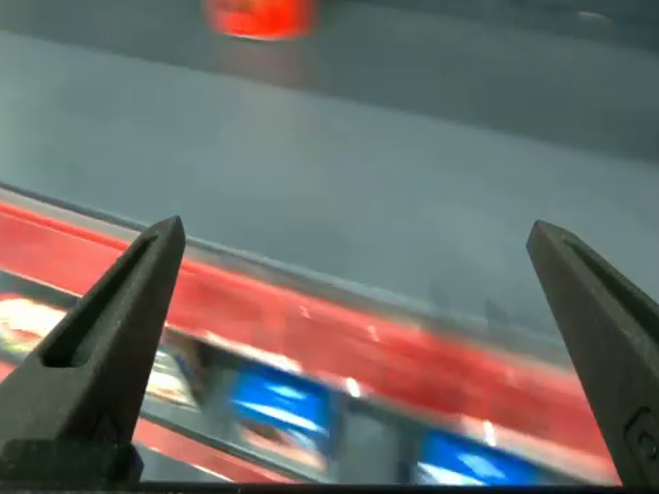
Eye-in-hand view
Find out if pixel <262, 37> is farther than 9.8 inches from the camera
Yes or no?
Yes.

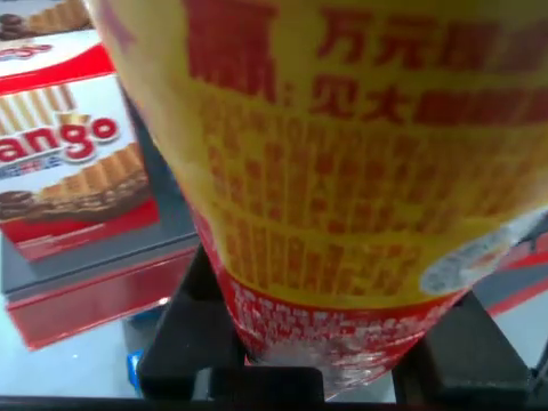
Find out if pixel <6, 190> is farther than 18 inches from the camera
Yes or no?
No.

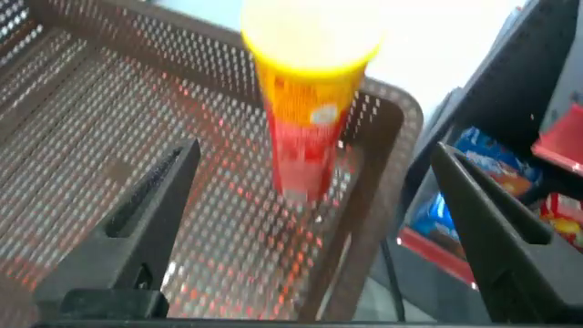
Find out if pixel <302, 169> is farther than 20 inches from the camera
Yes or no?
No.

